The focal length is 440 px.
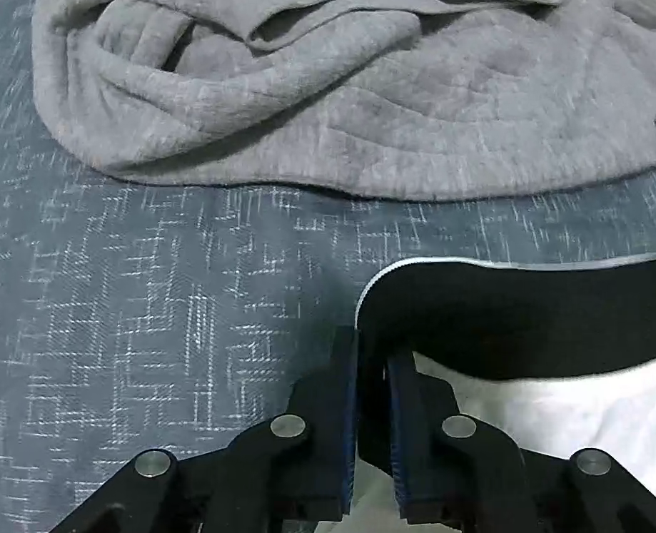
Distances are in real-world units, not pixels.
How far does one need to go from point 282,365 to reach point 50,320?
0.313 feet

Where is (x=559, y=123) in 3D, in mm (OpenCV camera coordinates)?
(118, -72, 196)

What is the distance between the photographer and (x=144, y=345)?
15.3 cm

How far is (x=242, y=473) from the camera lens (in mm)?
67

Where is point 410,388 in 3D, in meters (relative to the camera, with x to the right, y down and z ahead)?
(0.017, 0.027, 0.093)

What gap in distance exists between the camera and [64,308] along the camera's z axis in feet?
0.506

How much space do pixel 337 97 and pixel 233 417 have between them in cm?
13.0

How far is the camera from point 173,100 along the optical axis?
0.155 meters

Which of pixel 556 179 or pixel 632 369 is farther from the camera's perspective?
pixel 556 179

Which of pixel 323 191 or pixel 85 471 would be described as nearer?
pixel 85 471

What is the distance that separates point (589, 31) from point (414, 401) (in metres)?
0.255

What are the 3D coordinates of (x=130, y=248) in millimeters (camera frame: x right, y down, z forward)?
(-80, -6, 167)

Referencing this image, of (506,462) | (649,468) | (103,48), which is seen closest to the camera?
(506,462)

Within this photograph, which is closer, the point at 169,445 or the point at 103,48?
the point at 169,445

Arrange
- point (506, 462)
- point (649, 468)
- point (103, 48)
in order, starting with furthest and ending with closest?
point (103, 48)
point (649, 468)
point (506, 462)

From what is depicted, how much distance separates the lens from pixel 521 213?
0.607 feet

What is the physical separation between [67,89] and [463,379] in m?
0.210

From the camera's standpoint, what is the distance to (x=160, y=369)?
0.151 meters

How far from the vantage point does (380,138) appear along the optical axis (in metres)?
0.181

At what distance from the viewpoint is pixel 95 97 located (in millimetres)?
166

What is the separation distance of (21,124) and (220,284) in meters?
0.147

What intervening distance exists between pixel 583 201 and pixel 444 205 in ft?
0.246

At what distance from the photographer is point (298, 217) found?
17.8 cm
